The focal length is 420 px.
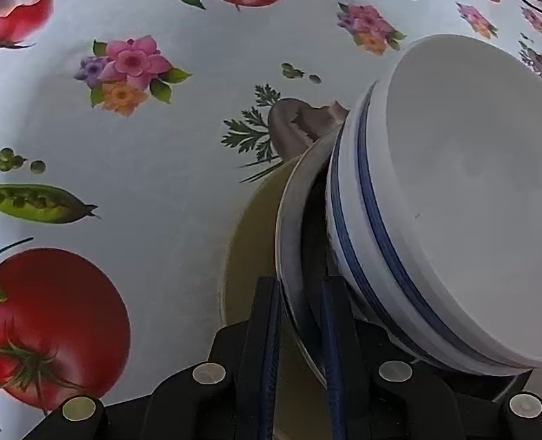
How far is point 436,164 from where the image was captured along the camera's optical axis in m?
0.119

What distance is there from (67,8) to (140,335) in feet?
0.620

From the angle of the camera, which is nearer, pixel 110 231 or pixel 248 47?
pixel 110 231

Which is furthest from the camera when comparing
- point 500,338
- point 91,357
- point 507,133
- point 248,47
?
point 248,47

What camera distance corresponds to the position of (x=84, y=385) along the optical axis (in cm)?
14.8

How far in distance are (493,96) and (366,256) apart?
0.269 feet

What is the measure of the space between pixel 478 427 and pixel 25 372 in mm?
158

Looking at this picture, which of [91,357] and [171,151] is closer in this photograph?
[91,357]

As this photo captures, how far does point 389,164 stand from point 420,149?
0.092 feet

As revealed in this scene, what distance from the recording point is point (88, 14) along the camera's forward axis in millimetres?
212

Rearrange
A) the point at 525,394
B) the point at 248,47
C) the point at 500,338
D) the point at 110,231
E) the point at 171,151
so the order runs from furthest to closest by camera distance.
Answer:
the point at 248,47
the point at 171,151
the point at 110,231
the point at 500,338
the point at 525,394

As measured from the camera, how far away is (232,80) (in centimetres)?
22.7

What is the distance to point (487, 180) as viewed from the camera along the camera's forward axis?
12.2 centimetres

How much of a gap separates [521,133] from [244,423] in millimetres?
132

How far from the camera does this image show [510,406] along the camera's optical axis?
0.210 ft

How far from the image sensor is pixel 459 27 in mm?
342

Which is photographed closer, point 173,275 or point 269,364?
point 269,364

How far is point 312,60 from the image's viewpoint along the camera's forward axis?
254 mm

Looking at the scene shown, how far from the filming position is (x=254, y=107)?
0.739 feet

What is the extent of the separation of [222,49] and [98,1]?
0.085 metres

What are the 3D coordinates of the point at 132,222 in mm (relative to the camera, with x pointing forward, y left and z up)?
(180, 61, -2)

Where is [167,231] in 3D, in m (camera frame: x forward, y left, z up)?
(0.185, 0.046, -0.005)

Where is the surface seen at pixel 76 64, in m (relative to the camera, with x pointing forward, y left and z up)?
(0.198, 0.105, 0.080)
